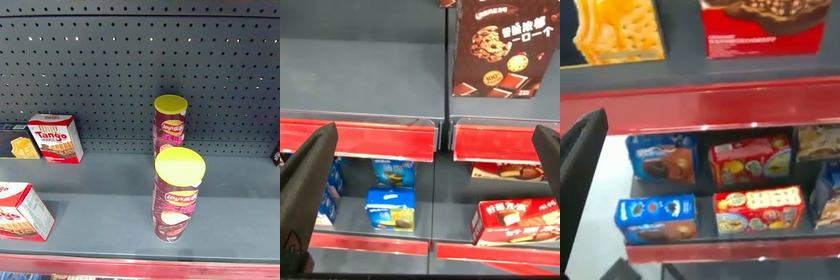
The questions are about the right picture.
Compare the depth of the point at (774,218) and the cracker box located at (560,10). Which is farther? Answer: the point at (774,218)
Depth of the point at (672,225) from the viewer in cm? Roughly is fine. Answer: 55 cm
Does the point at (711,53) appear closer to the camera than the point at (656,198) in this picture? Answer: yes
